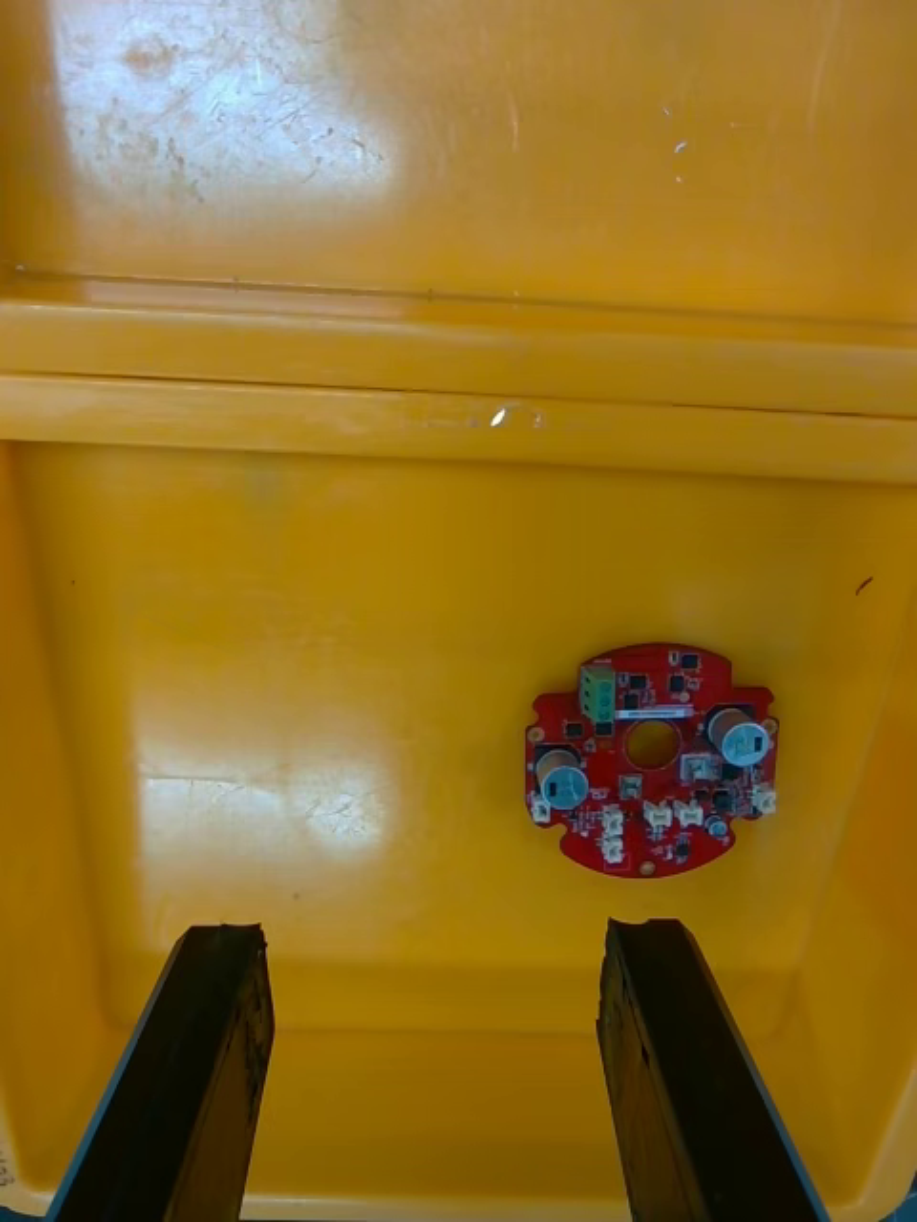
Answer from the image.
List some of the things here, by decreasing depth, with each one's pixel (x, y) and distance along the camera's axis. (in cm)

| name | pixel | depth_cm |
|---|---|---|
| red circuit board | [661, 799] | 27.2 |
| yellow plastic bin | [373, 373] | 16.8 |

